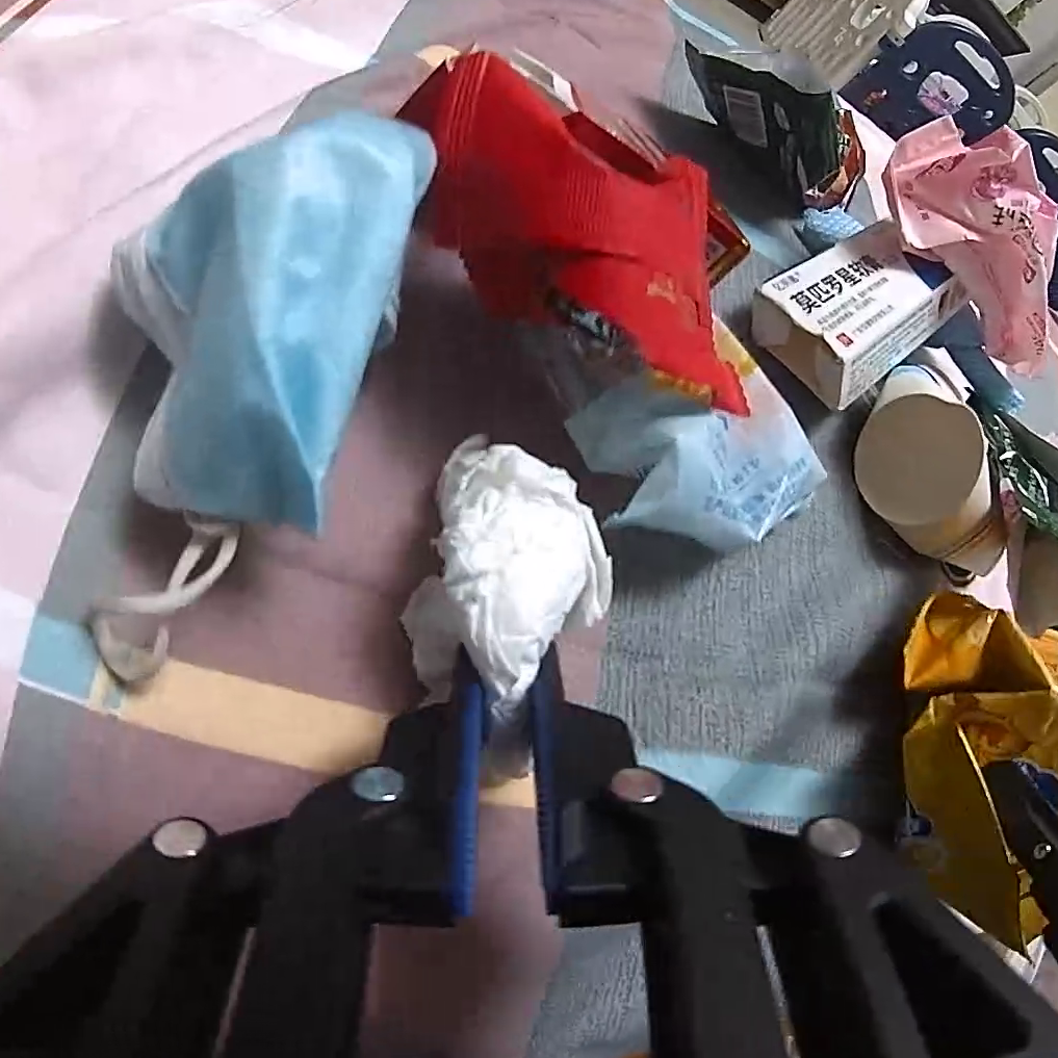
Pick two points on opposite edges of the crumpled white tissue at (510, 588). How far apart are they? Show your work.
Physical size ≈ 4.3 cm
Edges: (484, 685), (546, 462)
Size in the image = √((546 - 484)² + (685 - 462)²) = 231 px
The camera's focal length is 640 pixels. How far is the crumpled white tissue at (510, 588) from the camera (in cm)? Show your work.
Depth = focal length · physical size / size in the image = 640 · 4.3 / 231 = 11.9 cm
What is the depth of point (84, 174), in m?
0.125
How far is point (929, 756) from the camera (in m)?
0.149
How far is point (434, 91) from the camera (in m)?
0.116
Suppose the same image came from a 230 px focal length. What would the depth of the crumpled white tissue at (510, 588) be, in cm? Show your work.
Depth = focal length · physical size / size in the image = 230 · 4.3 / 231 = 4.3 cm
